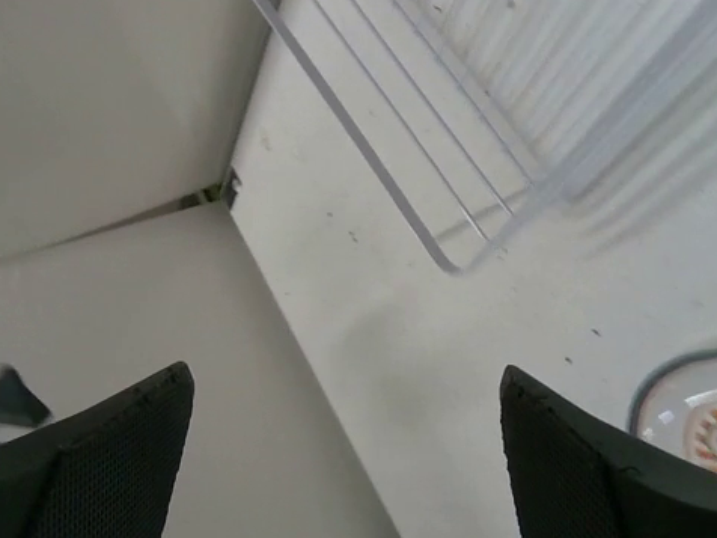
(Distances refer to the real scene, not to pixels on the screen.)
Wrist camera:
Say how far the spot at pixel [570, 122] is from the spot at pixel [314, 424].
79.5 cm

So how far away from us is the spot at pixel [286, 110] in this picture?
73.9 cm

Give me the range from the camera to the spot at pixel [686, 424].
40.4 cm

how far apart the spot at pixel [273, 321] and the spot at pixel [686, 424]
79.6 cm

How far away does the spot at pixel [570, 122] sit from the point where this was shot?
40.3 cm

